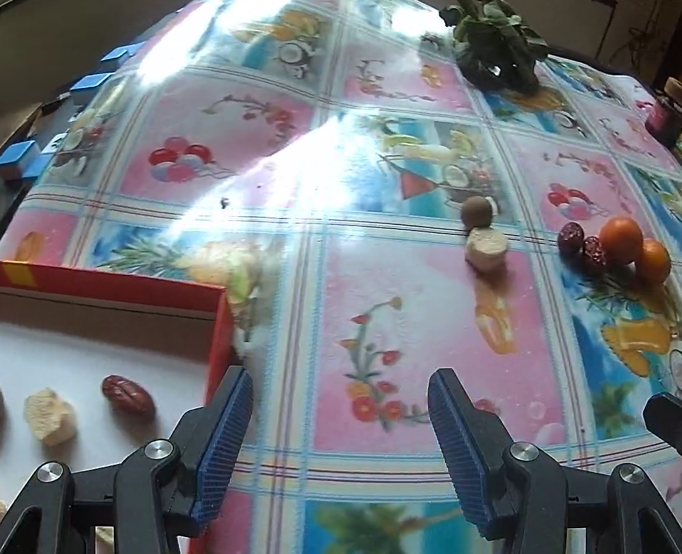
From where this photo was taken, how far away is the red tray @ (219,333)? A rough figure will do.
Answer:
157 mm
Which object has the greater depth, the surface at (346,316) or the red date @ (129,394)?
Answer:
The surface at (346,316)
Find how much deeper the surface at (244,191) is than the surface at (607,364) in this image. A rough figure will do.
Answer:
65 mm
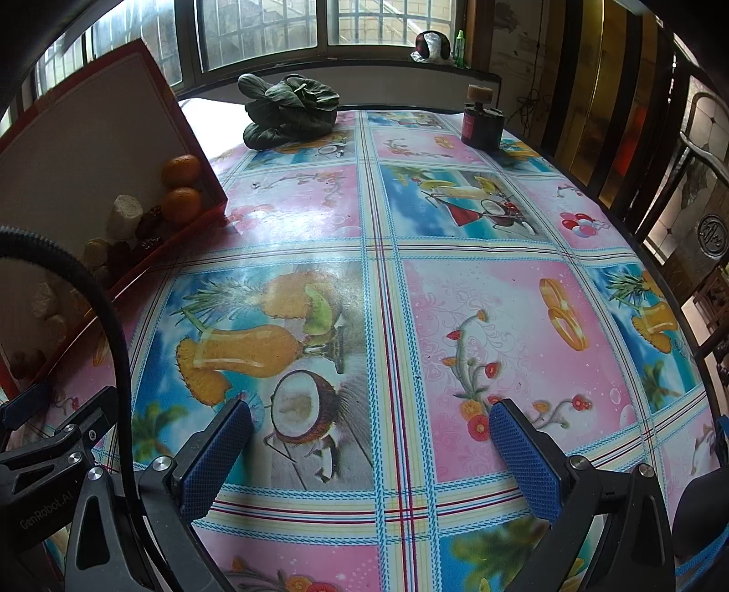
From where this photo was taken, how far away is the surface at (360,151)? A rough figure will do.
Answer:
276 mm
Which object has the greater depth, the small dark bottle @ (479,123) or the surface at (521,120)?
Answer:
The surface at (521,120)
Find how much deeper the surface at (395,161) is than the surface at (501,375) in this image. A rough figure will do.
Answer:
136 mm
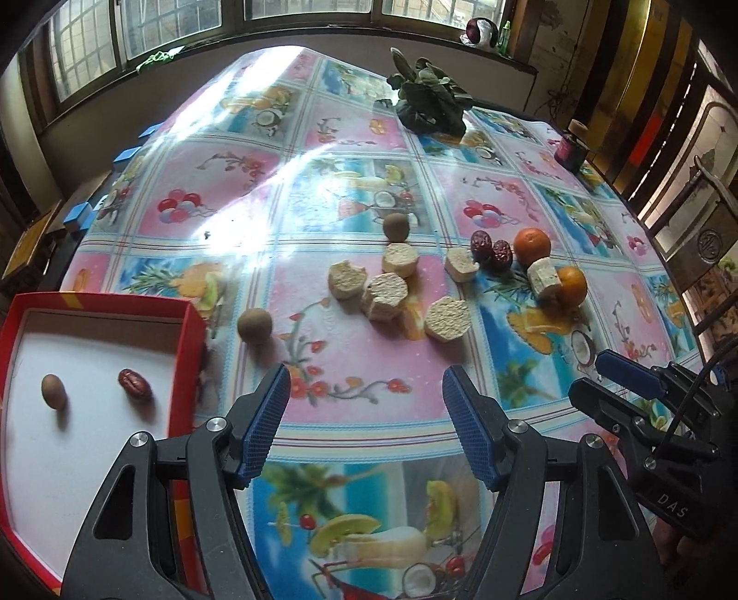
From where this photo was taken, how far away is the surface at (330,149)? A rough figure will do.
Answer:
298 mm
Which object has the greater depth, the tablecloth @ (350,378) or the surface at (594,204)?
Answer:
The surface at (594,204)
Find how much deeper the surface at (469,113) is than the red box @ (184,323) in this image. A rough figure will do.
Answer:
300 mm
